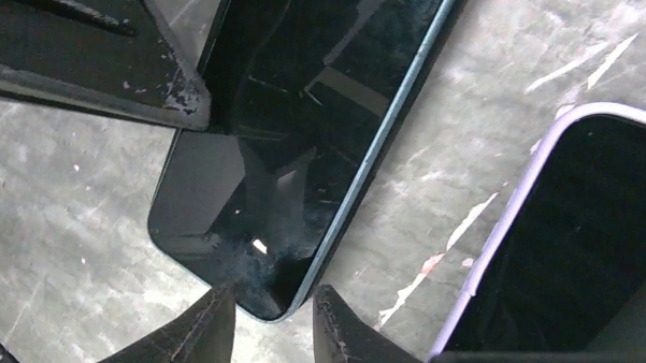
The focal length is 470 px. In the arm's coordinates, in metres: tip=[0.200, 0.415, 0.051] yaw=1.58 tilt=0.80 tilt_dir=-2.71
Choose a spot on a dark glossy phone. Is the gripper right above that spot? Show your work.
Dark glossy phone: at (319, 51)
Spot straight below the gripper: (301, 276)
Offset right in the image ≈ 0.007 m
Offset up in the image ≈ 0.078 m
Image right, in the arm's axes = (cos(yaw), sin(yaw)) = (cos(1.58), sin(1.58)) = (-0.009, 1.000)
Image up, in the arm's axes = (-sin(yaw), cos(yaw)) = (-1.000, -0.009)
Move = offset right * image right + offset up * image up = 0.007 * (-0.009, 1.000) + 0.078 * (-1.000, -0.009) = (-0.078, 0.006) m
Goal = tip + move = (0.200, 0.415) + (-0.078, 0.006) = (0.122, 0.421) m
Distance to move = sqrt((-0.078)^2 + 0.006^2) = 0.078 m
Lined up (within 0.02 m)? 0.078 >= 0.02, so no
